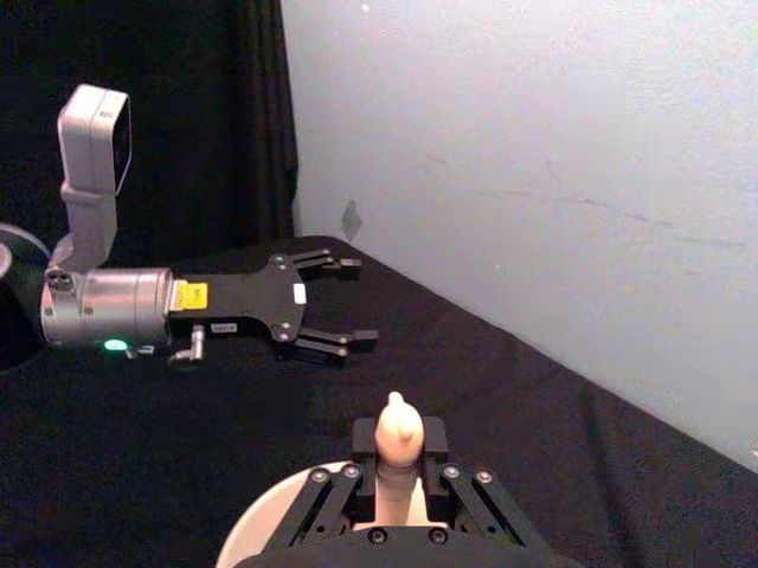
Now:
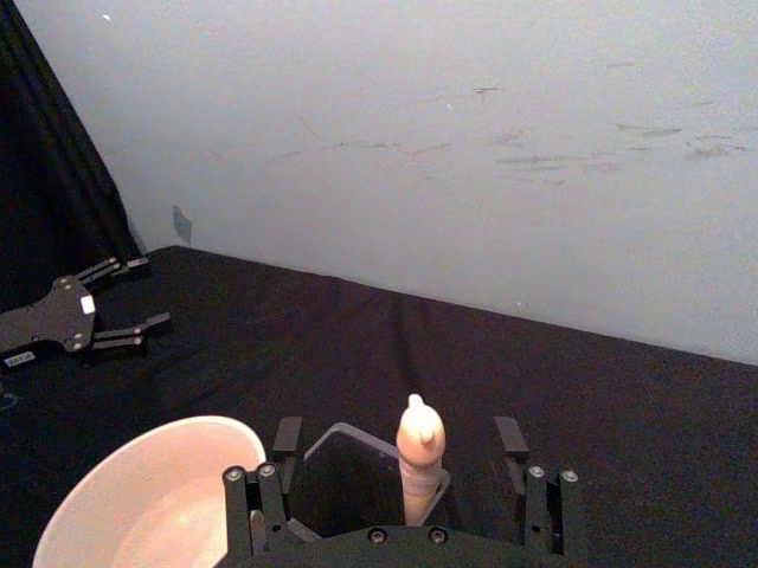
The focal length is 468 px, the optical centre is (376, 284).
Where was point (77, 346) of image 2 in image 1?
[284, 336]
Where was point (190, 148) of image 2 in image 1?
[396, 152]
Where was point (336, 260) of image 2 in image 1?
[518, 317]
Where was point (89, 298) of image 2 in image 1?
[301, 287]
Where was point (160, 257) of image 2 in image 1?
[319, 244]
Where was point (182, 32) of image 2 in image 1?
[443, 39]
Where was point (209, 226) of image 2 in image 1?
[380, 232]
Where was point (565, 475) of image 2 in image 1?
on the gripper
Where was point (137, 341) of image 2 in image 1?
[342, 352]
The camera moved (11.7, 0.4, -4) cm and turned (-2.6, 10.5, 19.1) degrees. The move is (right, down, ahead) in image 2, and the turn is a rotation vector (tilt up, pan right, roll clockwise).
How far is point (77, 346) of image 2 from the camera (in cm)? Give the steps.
Match in image 1: (284, 336)
Lens distortion: small
Without the rotation = (284, 336) rotated by (2.6, -10.5, -19.1) degrees = (213, 360)
Shift in x = 213 - 77 = 136 px
Pixels from centre = 213 - 376 = -163 px
Depth = (focal length * move right - pixels from centre * move ahead) / shift = (468 * 11.7 - (-163) * (-4)) / 136 = (5475.6 - 652) / 136 = 4823.6 / 136 = 35.5 cm
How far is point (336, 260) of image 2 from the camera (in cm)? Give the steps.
Match in image 1: (518, 317)
Lens distortion: small
Without the rotation = (518, 317) rotated by (2.6, -10.5, -19.1) degrees = (429, 263)
Shift in x = 429 - 336 = 93 px
Pixels from centre = 429 - 376 = 53 px
Depth = (focal length * move right - pixels from centre * move ahead) / shift = (468 * 11.7 - 53 * (-4)) / 93 = (5475.6 - (-212)) / 93 = 5687.6 / 93 = 61.2 cm
